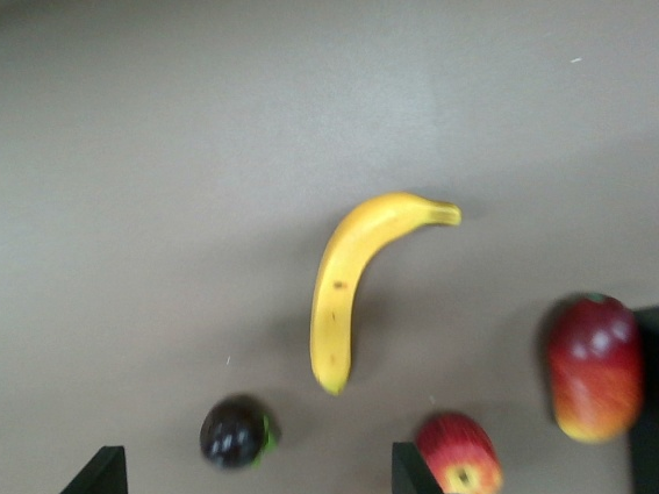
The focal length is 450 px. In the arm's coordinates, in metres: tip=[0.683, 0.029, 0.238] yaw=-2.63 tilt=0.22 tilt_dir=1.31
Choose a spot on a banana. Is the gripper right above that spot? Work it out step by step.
Banana: at (381, 220)
Going straight down, the gripper lands at: (316, 299)
Gap right in the picture ≈ 0.050 m
Gap up in the picture ≈ 0.063 m
Picture right, in the arm's axes = (cos(yaw), sin(yaw)) = (cos(-2.63), sin(-2.63)) = (-0.872, -0.490)
Picture up, in the arm's axes = (-sin(yaw), cos(yaw)) = (0.490, -0.872)
Move = gap right × picture right + gap up × picture up = 0.050 × (-0.872, -0.490) + 0.063 × (0.490, -0.872) = (-0.013, -0.079) m
New position = tip + move = (0.683, 0.029) + (-0.013, -0.079) = (0.670, -0.050) m
Distance to move = √((-0.013)² + (-0.079)²) = 0.080 m
Lined up (within 0.02 m)? 0.080 ≥ 0.02, so no
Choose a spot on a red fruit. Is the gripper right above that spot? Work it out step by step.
Red fruit: at (595, 360)
Going straight down, the gripper lands at: (316, 299)
Gap right in the picture ≈ 0.207 m
Gap up in the picture ≈ -0.038 m
Picture right, in the arm's axes = (cos(yaw), sin(yaw)) = (cos(-2.63), sin(-2.63)) = (-0.872, -0.490)
Picture up, in the arm's axes = (-sin(yaw), cos(yaw)) = (0.490, -0.872)
Move = gap right × picture right + gap up × picture up = 0.207 × (-0.872, -0.490) + (-0.038) × (0.490, -0.872) = (-0.199, -0.068) m
New position = tip + move = (0.683, 0.029) + (-0.199, -0.068) = (0.484, -0.039) m
Distance to move = √((-0.199)² + (-0.068)²) = 0.210 m
Lined up (within 0.02 m)? 0.210 ≥ 0.02, so no
